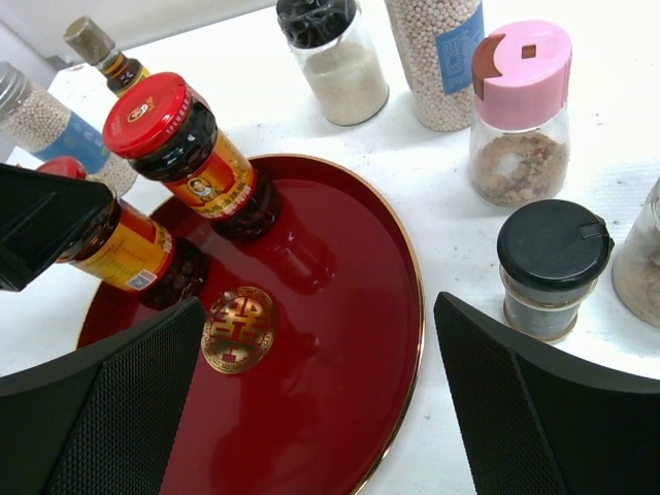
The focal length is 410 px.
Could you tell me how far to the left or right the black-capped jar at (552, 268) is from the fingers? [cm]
right by 9.1 cm
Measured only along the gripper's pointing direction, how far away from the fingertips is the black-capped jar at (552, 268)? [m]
0.014 m
